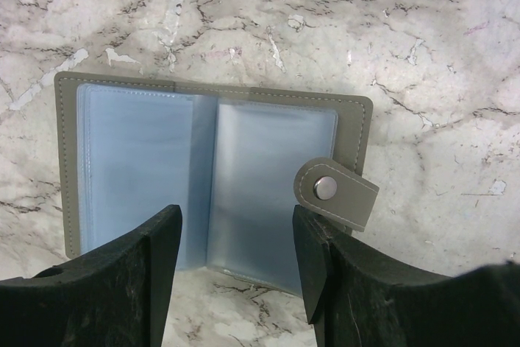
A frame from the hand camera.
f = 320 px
For alignment with the card holder at (194,146), is a rightward move of the end effector required? Answer in JSON. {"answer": false}
how far do the fingers have to go forward to get to the card holder at (194,146)
(in inches) Answer in JSON. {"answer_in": 0.9}
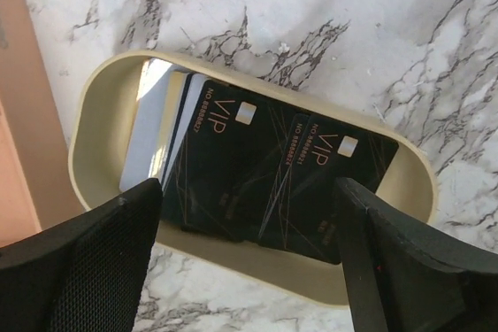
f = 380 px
For alignment with the black VIP card at (340,151), is a rightward move of the end effector required? Answer in JSON. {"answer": true}
how far do the fingers have to go forward to get to the dark VIP card at (237,130)
(in inches) Answer in JSON. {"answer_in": 2.2}
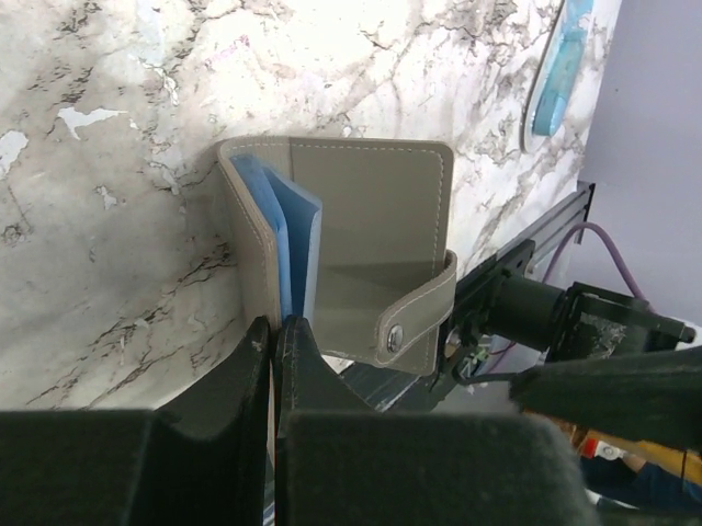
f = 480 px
For alignment with the card holder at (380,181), is a rightward move of the end effector required? Answer in JSON. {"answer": true}
how far do the fingers have to go forward to get to the card holder
(in inches) Answer in JSON. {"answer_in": 2.3}
